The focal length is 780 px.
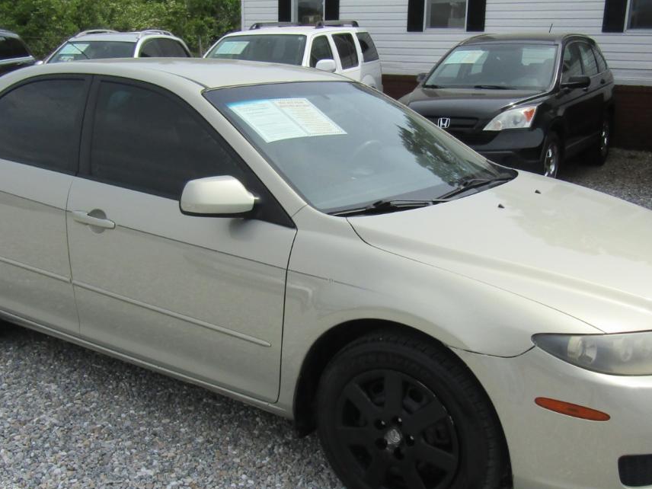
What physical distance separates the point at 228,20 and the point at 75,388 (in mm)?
33733

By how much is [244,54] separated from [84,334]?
8214 mm

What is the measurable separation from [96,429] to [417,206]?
1.78 meters

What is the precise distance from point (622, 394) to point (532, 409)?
0.27 metres

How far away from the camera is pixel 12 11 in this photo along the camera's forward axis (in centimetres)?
3004

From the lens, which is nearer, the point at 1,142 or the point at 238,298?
the point at 238,298

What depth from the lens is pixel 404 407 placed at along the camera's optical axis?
2739 mm

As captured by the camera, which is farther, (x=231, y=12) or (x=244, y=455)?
(x=231, y=12)

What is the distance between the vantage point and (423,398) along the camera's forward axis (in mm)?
2699

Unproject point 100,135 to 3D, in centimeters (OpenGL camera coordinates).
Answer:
(-103, 50, -361)

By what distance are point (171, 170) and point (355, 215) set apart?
2.86 ft

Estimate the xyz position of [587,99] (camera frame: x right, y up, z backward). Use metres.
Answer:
(3.13, 1.73, -9.50)

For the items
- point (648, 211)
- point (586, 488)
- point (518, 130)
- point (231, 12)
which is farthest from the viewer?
point (231, 12)

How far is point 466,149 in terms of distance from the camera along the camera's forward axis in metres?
4.09

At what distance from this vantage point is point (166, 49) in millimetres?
13246

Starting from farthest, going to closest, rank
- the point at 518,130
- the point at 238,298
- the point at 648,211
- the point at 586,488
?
1. the point at 518,130
2. the point at 648,211
3. the point at 238,298
4. the point at 586,488

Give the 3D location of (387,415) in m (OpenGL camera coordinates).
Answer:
(0.22, -0.61, -2.77)

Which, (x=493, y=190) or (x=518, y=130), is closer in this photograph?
(x=493, y=190)

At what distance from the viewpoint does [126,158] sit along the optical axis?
3500 millimetres

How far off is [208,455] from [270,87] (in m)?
1.67

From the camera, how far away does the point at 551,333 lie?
2465 millimetres

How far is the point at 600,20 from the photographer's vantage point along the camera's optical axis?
12.3m

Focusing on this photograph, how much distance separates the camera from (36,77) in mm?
3983
